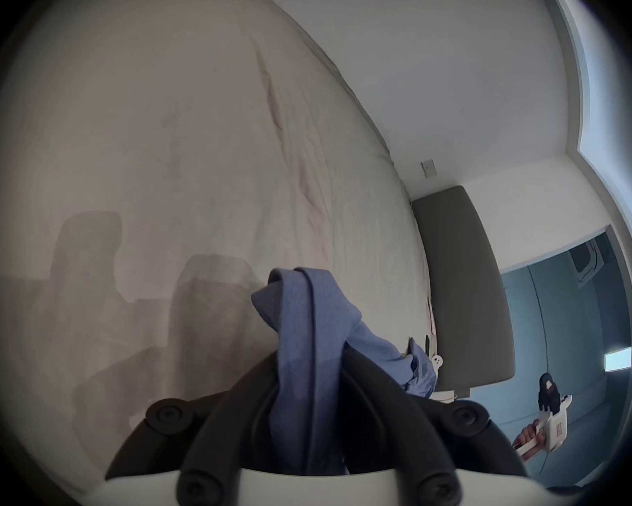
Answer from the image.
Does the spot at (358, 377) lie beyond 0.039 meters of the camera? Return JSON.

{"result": true}

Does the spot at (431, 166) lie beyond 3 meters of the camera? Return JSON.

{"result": false}

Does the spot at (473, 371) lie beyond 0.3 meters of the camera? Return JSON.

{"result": true}

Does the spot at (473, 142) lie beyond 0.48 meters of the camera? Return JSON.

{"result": true}

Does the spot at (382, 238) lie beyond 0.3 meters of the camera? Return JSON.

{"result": true}

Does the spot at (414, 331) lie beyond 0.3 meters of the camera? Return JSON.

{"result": true}

